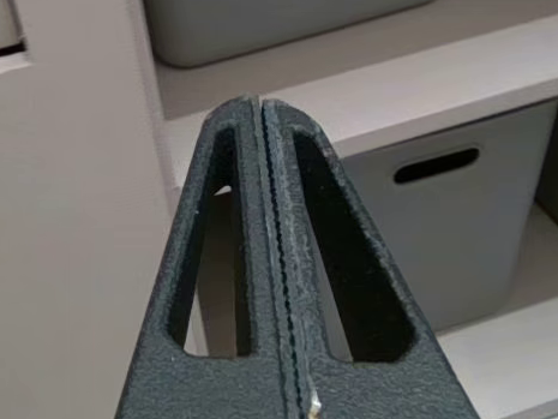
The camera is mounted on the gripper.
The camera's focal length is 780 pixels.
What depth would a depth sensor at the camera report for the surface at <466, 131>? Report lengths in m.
0.666

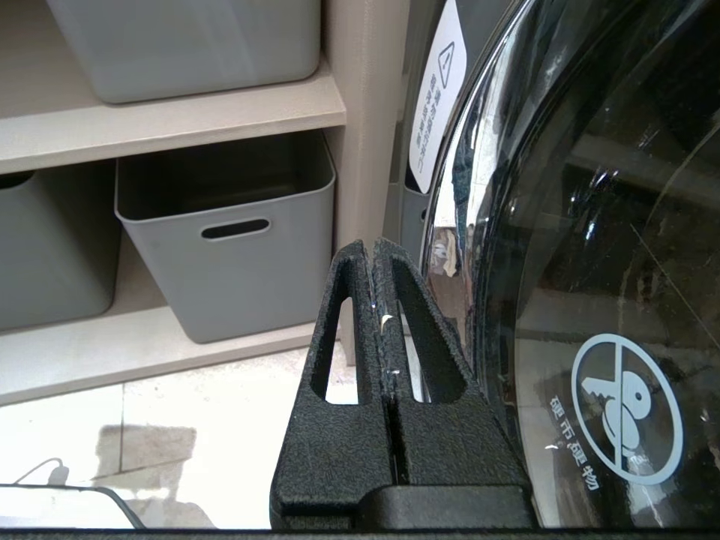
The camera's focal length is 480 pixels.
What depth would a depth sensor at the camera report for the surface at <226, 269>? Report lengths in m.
0.631

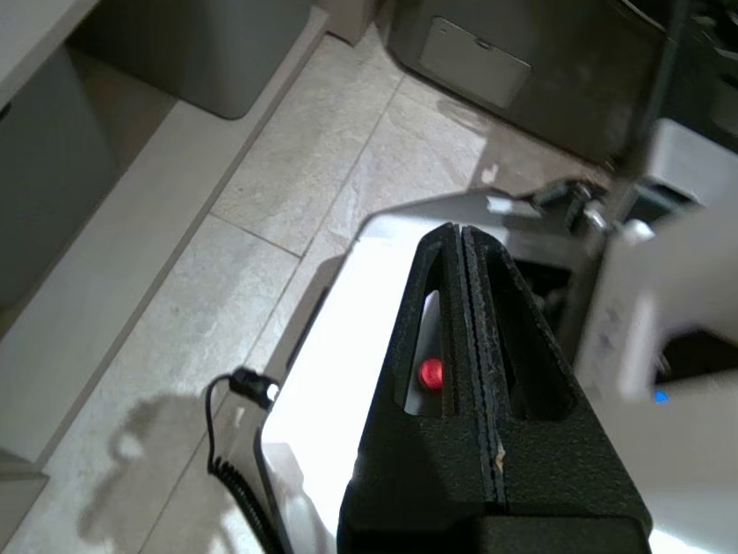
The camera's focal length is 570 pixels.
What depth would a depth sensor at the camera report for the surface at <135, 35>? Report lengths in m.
0.669

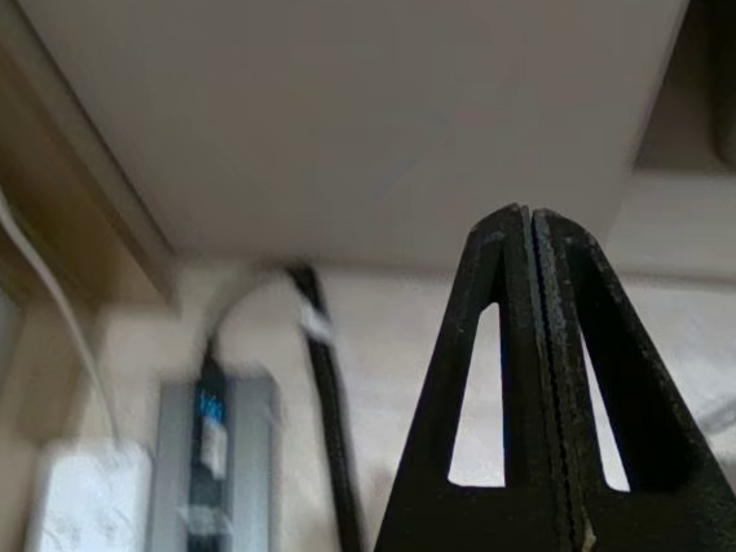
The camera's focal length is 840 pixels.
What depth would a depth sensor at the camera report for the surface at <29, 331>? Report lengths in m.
0.780

